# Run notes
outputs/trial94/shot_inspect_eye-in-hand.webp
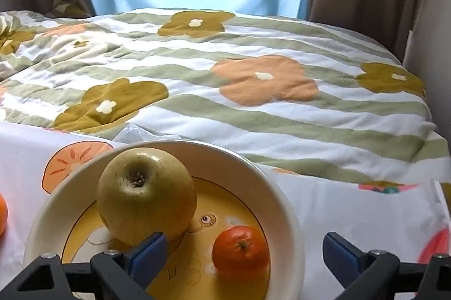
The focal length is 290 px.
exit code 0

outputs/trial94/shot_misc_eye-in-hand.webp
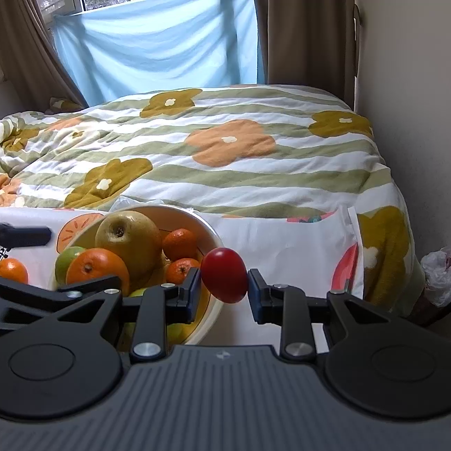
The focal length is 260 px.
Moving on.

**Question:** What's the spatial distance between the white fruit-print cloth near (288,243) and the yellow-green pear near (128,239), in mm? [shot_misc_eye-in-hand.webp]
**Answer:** 171

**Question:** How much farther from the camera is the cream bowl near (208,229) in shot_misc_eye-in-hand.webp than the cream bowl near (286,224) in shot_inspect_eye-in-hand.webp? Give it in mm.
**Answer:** 70

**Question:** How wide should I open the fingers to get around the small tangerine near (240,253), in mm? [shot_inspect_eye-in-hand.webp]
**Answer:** 37

